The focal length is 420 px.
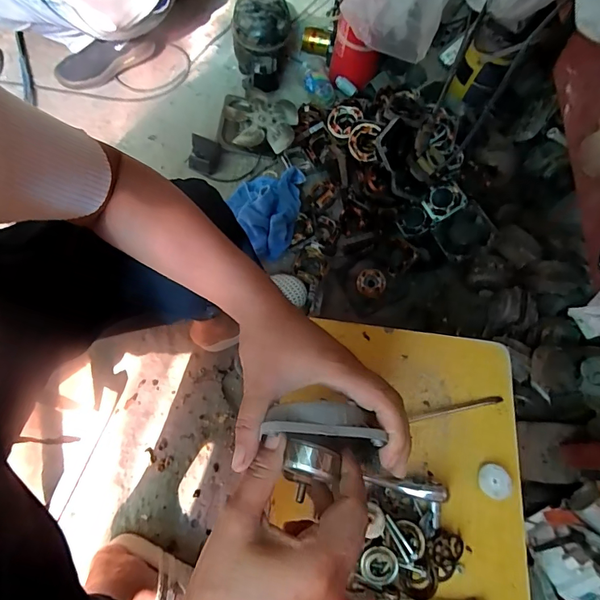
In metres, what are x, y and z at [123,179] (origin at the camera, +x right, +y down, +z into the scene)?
(-0.163, -0.111, 0.366)

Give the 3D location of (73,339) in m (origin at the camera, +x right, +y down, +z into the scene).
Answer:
(-0.271, 0.046, 0.476)

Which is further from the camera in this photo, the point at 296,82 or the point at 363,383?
the point at 296,82

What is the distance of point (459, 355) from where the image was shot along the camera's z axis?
466 mm

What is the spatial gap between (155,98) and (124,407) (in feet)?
2.562

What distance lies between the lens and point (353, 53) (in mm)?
1045

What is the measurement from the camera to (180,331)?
899mm

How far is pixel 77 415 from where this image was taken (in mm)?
755

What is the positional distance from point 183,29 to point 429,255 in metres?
0.918

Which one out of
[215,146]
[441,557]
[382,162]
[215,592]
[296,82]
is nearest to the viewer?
[215,592]

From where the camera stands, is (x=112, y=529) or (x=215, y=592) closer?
(x=215, y=592)

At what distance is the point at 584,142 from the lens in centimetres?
40.6

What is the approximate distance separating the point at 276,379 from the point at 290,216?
2.240 ft

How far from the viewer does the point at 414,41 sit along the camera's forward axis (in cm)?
63.5

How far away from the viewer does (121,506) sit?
30.73 inches

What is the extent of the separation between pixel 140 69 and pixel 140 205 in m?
0.964

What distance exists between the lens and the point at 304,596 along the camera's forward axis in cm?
24.3

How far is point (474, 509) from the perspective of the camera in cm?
42.2

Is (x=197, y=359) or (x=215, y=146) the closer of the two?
(x=197, y=359)

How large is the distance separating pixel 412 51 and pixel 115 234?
1.697 ft

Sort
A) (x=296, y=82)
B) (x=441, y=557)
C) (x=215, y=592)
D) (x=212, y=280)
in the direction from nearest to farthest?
(x=215, y=592)
(x=212, y=280)
(x=441, y=557)
(x=296, y=82)

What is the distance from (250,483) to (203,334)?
0.568 meters

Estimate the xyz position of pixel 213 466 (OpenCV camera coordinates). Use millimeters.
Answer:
(-171, 318, 813)
